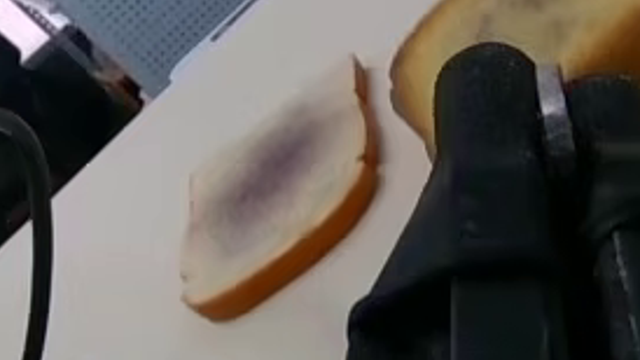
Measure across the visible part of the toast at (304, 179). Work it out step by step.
Real size ≈ 10.1 cm
Endpoints: (182, 270), (374, 129)
Size in the image = √((374 - 182)² + (270 - 129)²) = 238 px
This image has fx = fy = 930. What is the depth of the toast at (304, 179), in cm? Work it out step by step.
Distance = focal length × real size / size in the image = 930 × 10.1 / 238 = 39.5 cm
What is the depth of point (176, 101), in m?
0.619
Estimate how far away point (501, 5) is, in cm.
34.8
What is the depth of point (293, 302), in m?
0.347
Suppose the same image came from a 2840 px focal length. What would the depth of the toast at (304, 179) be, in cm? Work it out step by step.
Distance = focal length × real size / size in the image = 2840 × 10.1 / 238 = 120.5 cm
